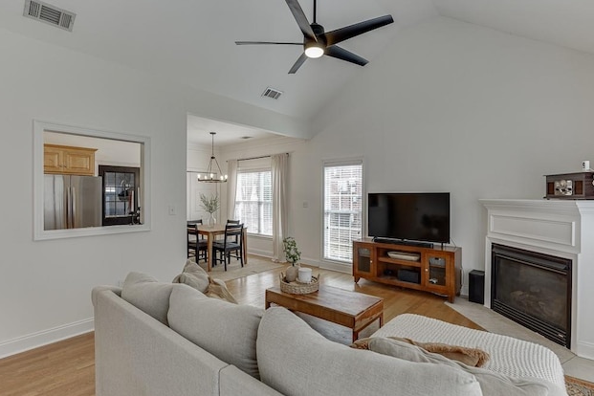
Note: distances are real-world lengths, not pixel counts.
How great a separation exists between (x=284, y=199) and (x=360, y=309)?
3.97 metres

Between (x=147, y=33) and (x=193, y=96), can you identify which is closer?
(x=147, y=33)

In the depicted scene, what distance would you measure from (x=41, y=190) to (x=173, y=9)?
217 centimetres

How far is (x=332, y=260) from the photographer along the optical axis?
5779 mm

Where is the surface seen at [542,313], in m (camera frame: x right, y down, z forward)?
(2.53, 1.19, 3.14)

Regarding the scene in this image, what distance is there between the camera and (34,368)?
247 centimetres

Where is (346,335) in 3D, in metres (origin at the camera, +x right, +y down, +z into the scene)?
(0.50, 1.39, 3.09)

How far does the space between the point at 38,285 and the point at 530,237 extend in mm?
4950

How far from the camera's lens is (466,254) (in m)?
4.29

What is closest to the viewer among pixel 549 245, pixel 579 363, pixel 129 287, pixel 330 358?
pixel 330 358

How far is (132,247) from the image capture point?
3.46 m

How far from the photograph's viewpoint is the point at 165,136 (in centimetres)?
371

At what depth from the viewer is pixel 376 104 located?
16.8ft

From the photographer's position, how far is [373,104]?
5166mm

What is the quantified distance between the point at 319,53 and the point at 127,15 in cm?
190

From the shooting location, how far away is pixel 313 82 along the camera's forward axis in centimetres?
500

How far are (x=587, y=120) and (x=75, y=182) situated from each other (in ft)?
19.3

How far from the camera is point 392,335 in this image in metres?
2.00

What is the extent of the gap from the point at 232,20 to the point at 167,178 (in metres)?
1.99

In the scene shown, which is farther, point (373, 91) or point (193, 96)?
point (373, 91)

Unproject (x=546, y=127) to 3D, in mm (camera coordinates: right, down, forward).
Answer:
(2955, -833, 3602)

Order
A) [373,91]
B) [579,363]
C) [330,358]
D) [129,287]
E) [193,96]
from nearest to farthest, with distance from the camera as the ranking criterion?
[330,358]
[129,287]
[579,363]
[193,96]
[373,91]
